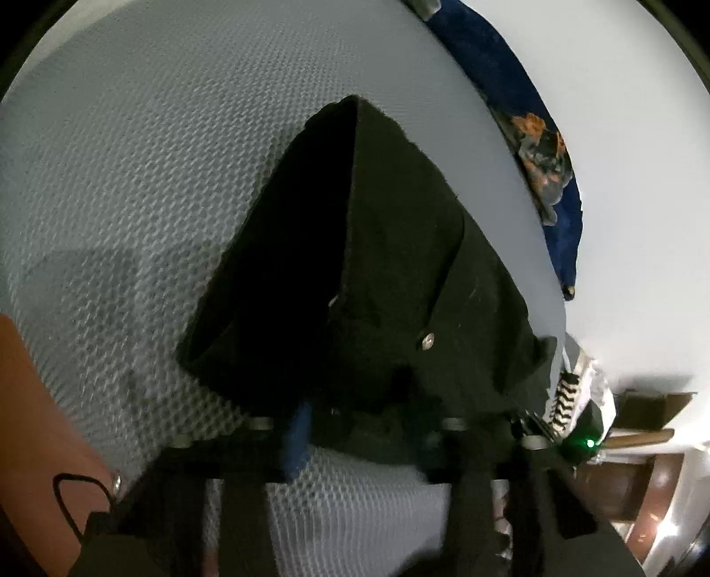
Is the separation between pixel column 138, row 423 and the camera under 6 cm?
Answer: nope
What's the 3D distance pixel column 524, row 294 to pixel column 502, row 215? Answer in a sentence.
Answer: A straight line from pixel column 524, row 294 to pixel column 502, row 215 would be 16.1 cm long.
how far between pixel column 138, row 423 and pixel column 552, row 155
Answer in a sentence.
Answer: Taking depth into account, pixel column 138, row 423 and pixel column 552, row 155 are 73.6 cm apart.
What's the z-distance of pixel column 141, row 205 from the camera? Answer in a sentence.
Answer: The scene depth at pixel column 141, row 205 is 10.8 cm.
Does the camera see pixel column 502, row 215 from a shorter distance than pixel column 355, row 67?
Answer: nope
